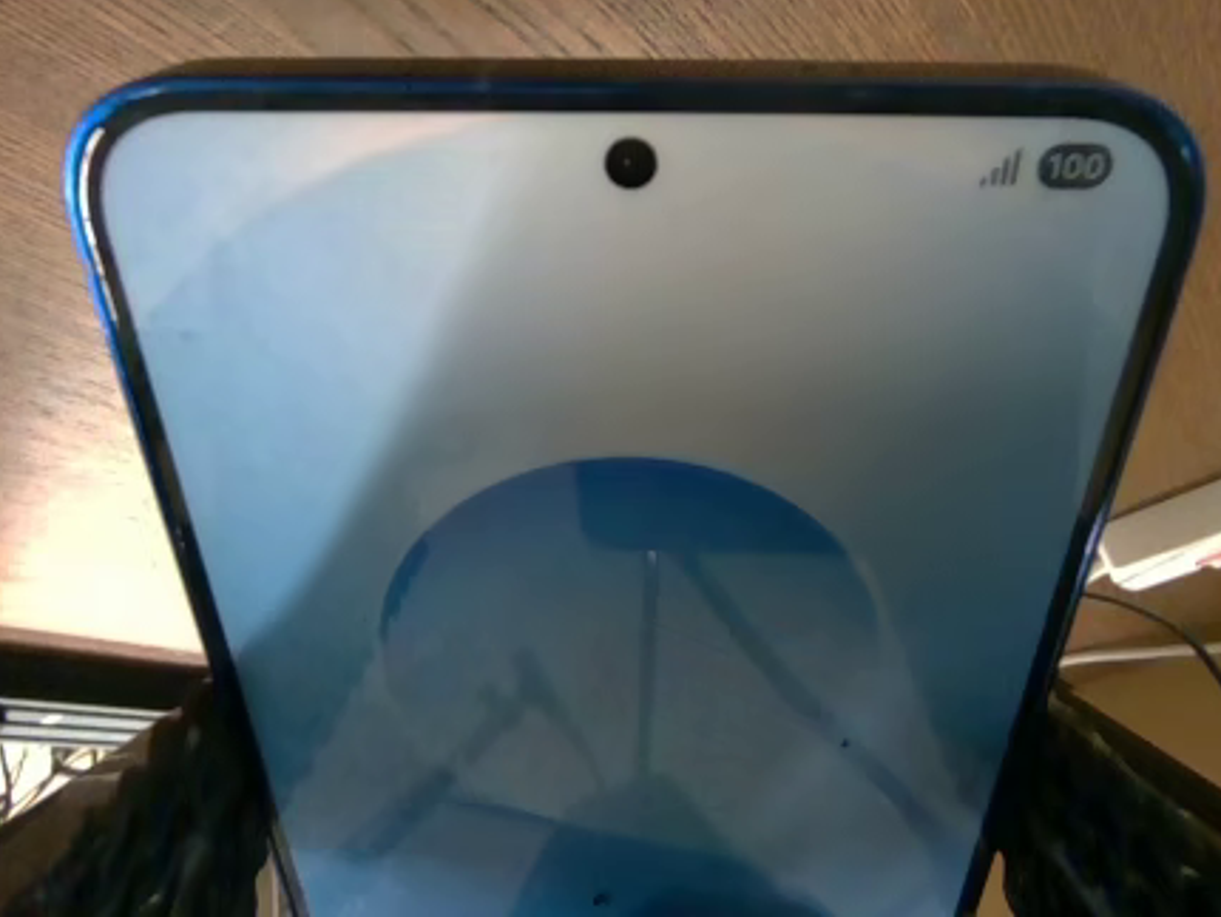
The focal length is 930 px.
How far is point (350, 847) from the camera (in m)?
0.090
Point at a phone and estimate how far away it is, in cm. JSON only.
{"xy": [634, 359], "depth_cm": 6.5}
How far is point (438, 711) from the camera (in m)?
0.082
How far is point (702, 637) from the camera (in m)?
0.077
